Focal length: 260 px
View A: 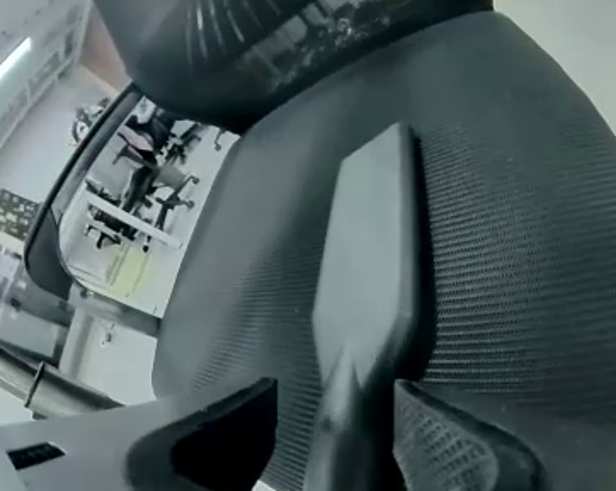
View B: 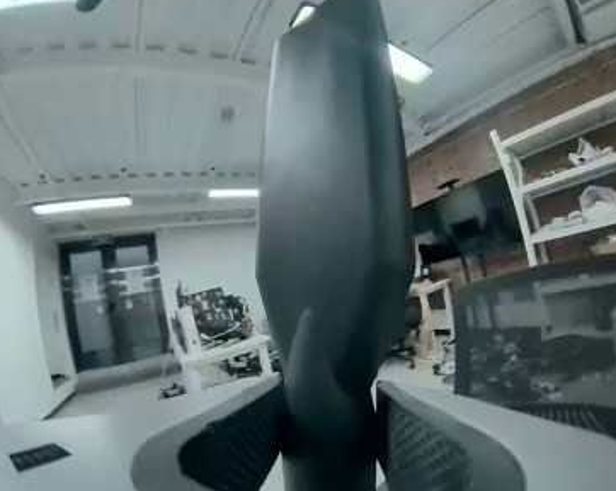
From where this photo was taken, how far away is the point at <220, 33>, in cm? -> 164.9
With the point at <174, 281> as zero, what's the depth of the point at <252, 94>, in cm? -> -255.9
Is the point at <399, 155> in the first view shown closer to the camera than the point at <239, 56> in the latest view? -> yes
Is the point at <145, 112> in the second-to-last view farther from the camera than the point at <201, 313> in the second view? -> yes
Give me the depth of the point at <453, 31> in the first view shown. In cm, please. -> 20.3
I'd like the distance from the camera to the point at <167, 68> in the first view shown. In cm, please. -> 32.8
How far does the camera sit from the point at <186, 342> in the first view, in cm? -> 26.9
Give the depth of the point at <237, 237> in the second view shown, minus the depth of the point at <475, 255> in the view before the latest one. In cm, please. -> 567.8
